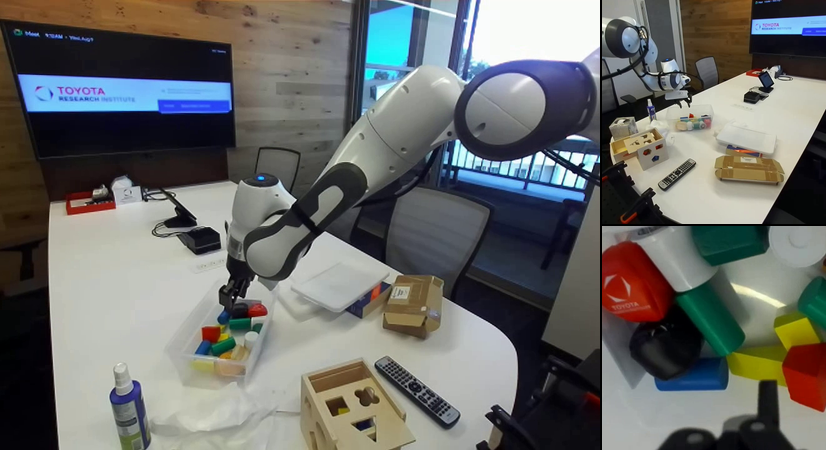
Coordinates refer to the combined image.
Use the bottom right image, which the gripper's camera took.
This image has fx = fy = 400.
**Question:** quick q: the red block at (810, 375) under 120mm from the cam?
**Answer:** No.

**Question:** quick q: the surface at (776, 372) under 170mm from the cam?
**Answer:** No.

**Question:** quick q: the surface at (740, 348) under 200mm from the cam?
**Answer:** No.

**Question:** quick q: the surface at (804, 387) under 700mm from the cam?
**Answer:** Yes.

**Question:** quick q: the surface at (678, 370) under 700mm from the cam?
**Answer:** Yes.

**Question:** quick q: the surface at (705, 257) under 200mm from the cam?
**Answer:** No.

